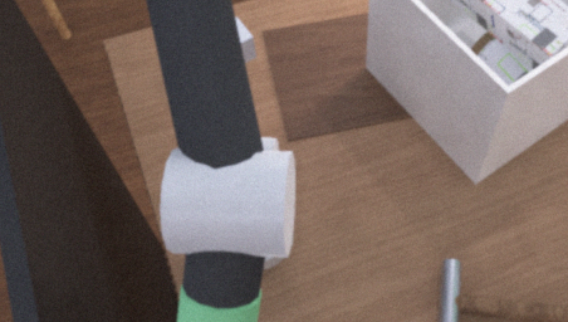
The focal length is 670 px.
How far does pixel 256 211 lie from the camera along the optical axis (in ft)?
1.456

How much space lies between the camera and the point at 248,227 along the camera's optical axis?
1.468 ft

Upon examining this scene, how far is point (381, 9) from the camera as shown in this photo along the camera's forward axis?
0.910 metres

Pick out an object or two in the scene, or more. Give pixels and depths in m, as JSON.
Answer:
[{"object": "box", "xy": [512, 5], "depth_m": 0.871}, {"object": "hammer", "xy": [543, 313], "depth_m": 0.811}]

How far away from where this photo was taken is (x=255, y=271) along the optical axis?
1.583 feet

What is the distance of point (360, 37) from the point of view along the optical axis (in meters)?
1.087

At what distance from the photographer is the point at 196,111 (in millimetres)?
458

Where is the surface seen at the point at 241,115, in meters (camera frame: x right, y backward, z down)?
(-0.028, -0.464, -0.031)

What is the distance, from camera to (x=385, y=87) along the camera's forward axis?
103.1 cm

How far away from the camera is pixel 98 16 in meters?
2.203
